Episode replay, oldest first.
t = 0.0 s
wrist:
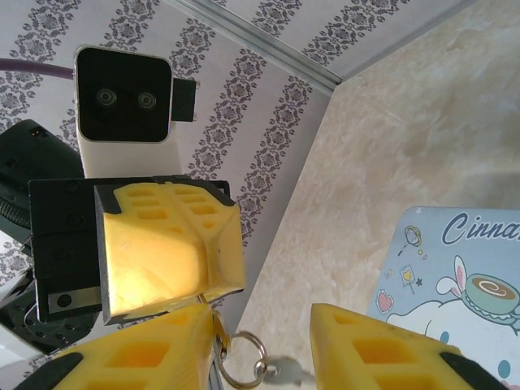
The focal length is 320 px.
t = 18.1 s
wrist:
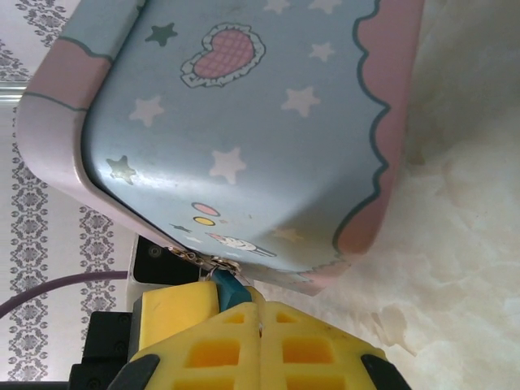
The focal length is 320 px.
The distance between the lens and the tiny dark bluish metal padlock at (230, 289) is 114 mm.
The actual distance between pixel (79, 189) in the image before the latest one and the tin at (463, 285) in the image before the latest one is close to 217 mm.
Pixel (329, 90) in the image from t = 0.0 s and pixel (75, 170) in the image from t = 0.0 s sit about 705 mm from each other.
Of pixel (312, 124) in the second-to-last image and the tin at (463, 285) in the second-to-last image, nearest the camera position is the tin at (463, 285) in the second-to-last image.
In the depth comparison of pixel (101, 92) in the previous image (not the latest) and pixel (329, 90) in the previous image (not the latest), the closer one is pixel (101, 92) in the previous image (not the latest).
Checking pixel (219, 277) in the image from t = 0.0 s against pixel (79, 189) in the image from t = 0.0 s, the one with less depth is pixel (219, 277) in the image from t = 0.0 s.
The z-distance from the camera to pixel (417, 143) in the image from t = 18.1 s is 170 mm.
